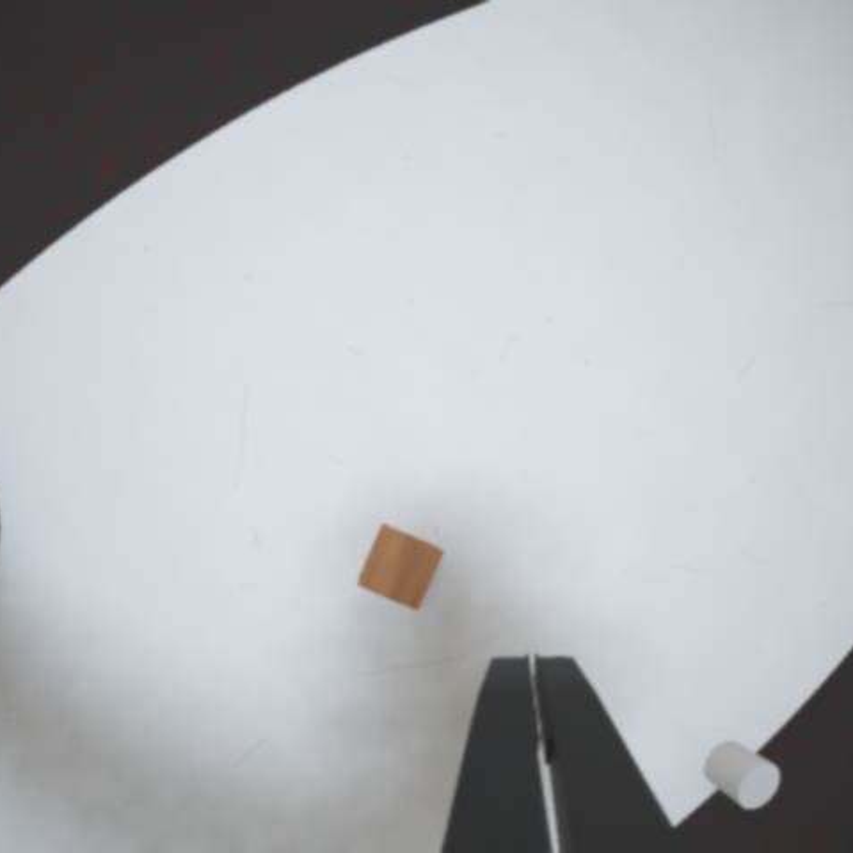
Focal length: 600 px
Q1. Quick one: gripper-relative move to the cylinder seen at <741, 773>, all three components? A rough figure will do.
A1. Right: 15 centimetres / down: 19 centimetres / forward: 16 centimetres

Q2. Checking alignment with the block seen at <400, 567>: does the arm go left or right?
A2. Left

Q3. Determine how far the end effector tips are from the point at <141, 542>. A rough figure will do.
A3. 27 centimetres

